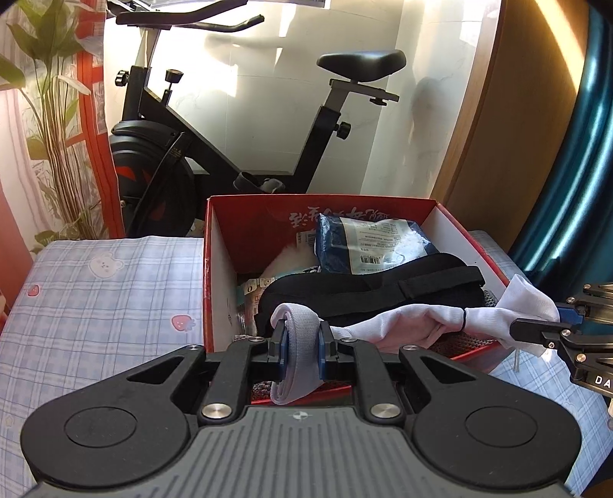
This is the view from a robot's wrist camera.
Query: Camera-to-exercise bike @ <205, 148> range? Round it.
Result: 0.78 metres.
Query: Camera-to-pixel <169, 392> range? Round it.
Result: 0.06 metres.
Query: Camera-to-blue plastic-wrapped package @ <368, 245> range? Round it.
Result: 0.30 metres.
